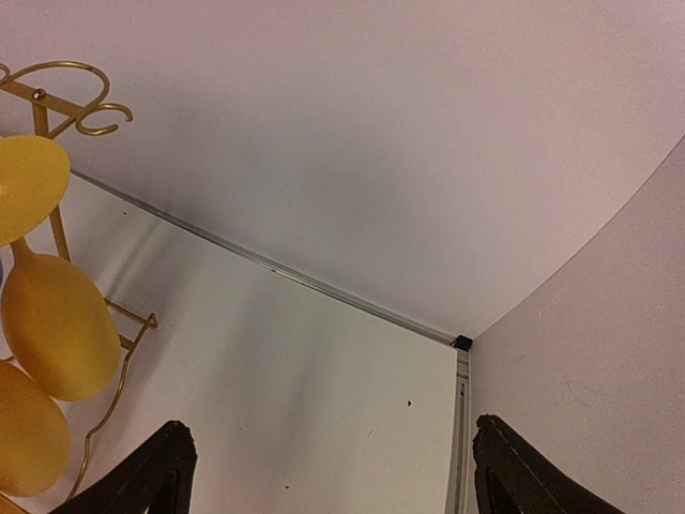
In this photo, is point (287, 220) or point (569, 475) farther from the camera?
point (287, 220)

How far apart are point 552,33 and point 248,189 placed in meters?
0.442

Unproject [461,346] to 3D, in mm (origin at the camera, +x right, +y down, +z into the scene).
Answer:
(235, 164, 642)

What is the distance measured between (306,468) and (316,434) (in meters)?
0.048

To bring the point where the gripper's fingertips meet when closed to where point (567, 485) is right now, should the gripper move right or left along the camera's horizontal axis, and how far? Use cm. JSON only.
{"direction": "right", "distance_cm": 4.8}

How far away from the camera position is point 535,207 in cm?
43.7

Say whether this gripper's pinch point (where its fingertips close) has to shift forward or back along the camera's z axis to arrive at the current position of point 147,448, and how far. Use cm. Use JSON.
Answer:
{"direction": "back", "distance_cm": 1.9}

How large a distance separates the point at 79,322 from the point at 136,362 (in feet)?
0.842

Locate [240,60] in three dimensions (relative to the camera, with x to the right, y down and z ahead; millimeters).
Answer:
(-114, -236, 388)

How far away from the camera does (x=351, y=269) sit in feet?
1.927

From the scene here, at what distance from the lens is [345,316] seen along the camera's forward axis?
0.573 metres

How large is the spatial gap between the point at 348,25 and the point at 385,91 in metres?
0.087

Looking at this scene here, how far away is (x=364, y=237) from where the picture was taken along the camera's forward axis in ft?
1.762

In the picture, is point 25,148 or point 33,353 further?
point 33,353

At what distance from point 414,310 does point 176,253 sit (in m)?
0.405

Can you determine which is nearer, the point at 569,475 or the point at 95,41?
the point at 569,475

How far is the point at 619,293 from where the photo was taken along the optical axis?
1.185 ft

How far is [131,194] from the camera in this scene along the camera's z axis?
1.874 feet

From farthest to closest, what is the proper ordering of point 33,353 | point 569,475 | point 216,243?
point 216,243, point 569,475, point 33,353

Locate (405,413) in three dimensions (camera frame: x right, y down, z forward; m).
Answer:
(0.101, 0.227, 0.496)

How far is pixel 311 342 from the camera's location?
0.520 m

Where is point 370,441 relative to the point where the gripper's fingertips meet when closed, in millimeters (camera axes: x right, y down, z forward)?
(48, 194, 356)

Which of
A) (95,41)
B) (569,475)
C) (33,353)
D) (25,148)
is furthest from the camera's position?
(95,41)

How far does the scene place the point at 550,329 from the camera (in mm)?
464

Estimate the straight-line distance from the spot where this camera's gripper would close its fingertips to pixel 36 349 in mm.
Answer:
184

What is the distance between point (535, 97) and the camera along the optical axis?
344mm

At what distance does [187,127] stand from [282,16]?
0.686 feet
